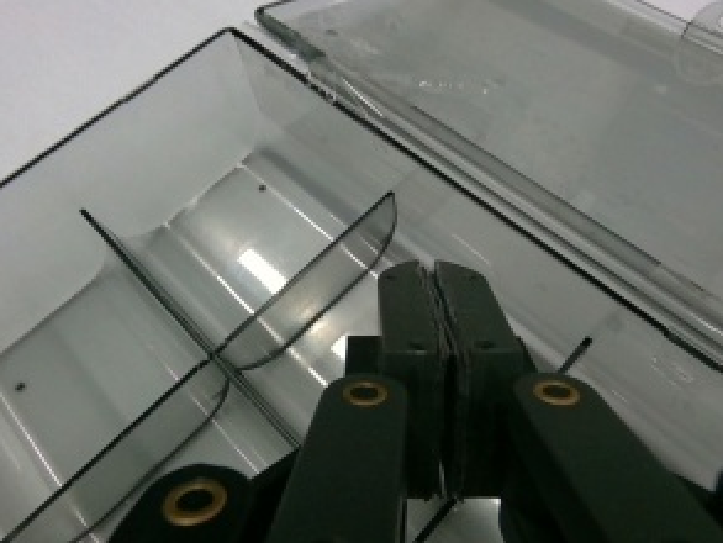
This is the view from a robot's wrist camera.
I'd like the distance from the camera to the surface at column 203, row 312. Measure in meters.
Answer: Maybe 0.154 meters.
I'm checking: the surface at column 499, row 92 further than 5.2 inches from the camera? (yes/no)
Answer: yes
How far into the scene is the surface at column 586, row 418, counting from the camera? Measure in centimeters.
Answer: It's roughly 6.3 centimeters from the lens.
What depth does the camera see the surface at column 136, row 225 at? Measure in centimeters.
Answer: The depth is 16.4 centimeters.
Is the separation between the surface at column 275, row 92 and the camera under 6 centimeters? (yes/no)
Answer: no
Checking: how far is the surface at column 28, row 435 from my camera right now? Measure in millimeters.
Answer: Somewhere near 146 millimeters.
